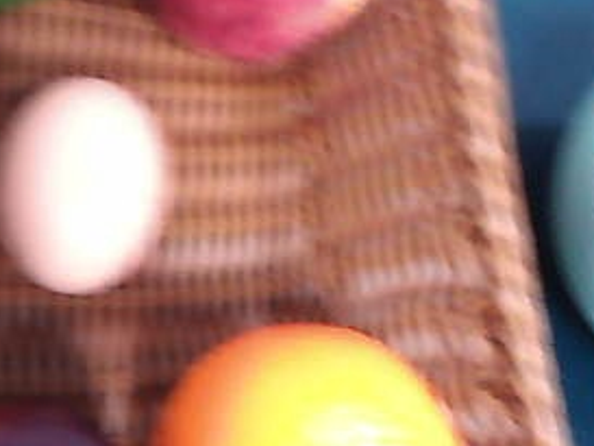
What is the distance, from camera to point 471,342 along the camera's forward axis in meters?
0.278

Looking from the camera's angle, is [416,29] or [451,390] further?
[416,29]

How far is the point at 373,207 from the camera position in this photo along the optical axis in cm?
30.3

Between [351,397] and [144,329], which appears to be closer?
[351,397]

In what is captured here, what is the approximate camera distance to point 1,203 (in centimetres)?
25.0

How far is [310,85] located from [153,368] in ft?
0.350

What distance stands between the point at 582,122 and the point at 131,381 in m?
0.169

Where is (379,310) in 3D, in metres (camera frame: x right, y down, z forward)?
(0.024, 0.026, 0.296)

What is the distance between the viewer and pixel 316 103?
0.322 metres

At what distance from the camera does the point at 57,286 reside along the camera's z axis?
0.248 metres

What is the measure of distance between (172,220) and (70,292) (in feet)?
0.131

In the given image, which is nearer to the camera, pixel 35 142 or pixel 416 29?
pixel 35 142

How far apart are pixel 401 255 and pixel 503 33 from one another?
127mm

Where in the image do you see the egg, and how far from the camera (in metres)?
[79,186], 0.245 metres

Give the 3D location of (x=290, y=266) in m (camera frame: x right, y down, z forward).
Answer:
(-0.002, 0.014, 0.309)

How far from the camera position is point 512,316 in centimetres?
27.3

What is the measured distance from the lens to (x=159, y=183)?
26.4 cm

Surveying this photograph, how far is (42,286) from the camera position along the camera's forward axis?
25.0cm
